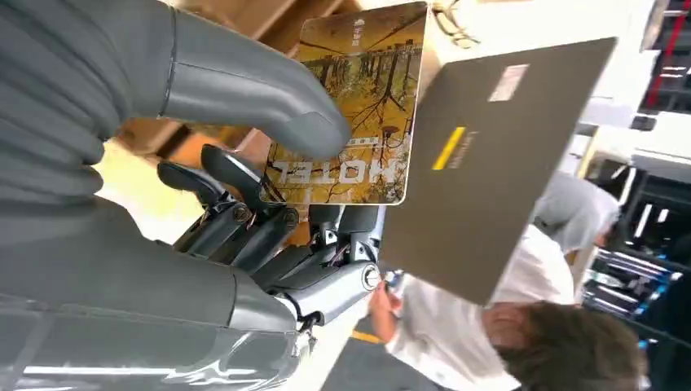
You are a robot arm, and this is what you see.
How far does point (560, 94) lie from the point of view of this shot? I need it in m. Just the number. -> 0.411
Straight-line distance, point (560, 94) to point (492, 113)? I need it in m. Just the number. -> 0.079
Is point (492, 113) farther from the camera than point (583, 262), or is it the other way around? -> point (583, 262)
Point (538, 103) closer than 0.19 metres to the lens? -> No
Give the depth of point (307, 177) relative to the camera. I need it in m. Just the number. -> 0.126
